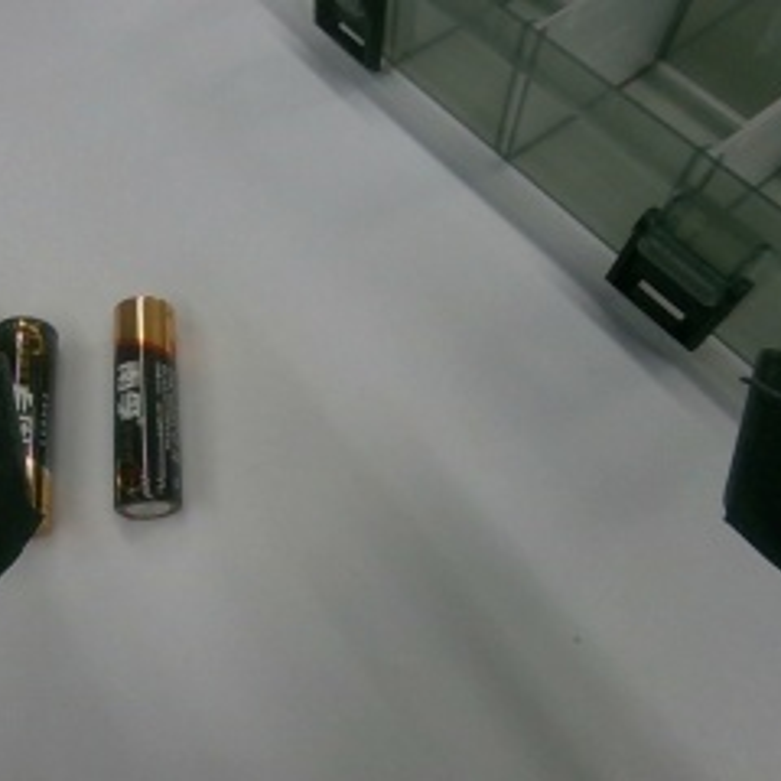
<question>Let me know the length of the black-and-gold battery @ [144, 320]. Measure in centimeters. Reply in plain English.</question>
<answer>Approximately 5.0 cm.</answer>
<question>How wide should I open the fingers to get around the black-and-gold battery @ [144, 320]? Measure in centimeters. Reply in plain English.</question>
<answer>About 1.3 cm across.</answer>
